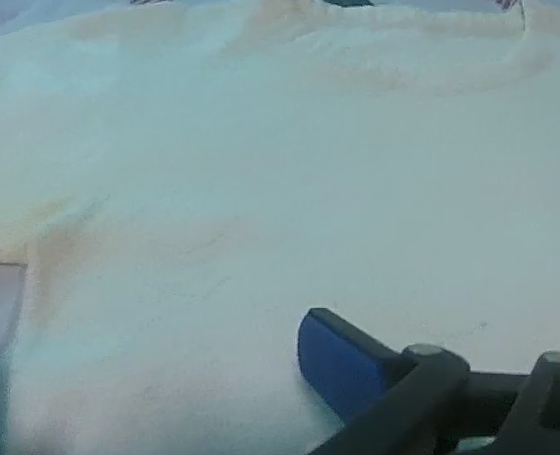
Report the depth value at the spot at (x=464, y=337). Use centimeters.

Estimated at 19.5 cm.

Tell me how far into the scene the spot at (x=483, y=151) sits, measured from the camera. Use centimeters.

The spot at (x=483, y=151) sits about 26.0 cm away.

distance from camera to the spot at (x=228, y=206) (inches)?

Close to 8.7 in.

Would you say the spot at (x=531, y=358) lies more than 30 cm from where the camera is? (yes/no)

No.

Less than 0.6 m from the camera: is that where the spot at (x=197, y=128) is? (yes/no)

Yes.

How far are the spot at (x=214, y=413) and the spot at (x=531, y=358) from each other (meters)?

Looks like 0.103 m.

